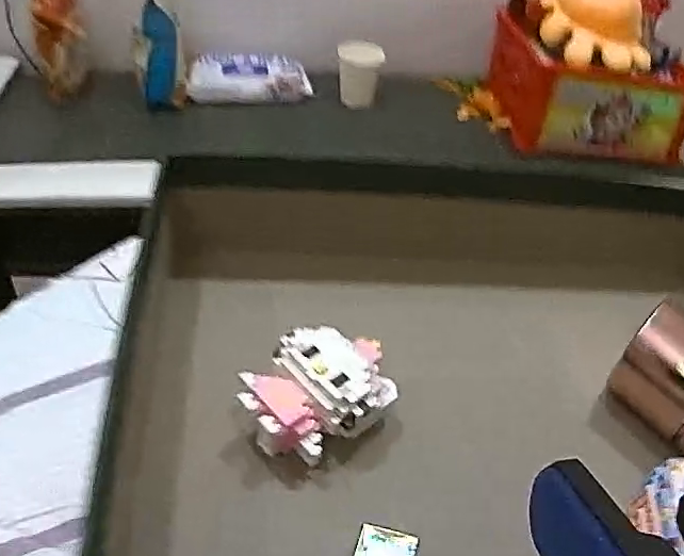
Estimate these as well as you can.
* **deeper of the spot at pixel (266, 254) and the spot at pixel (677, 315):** The spot at pixel (266, 254).
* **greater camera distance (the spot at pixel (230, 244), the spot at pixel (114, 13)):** The spot at pixel (114, 13).
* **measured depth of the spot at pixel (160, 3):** 851 mm.
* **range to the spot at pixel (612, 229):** 307 mm.
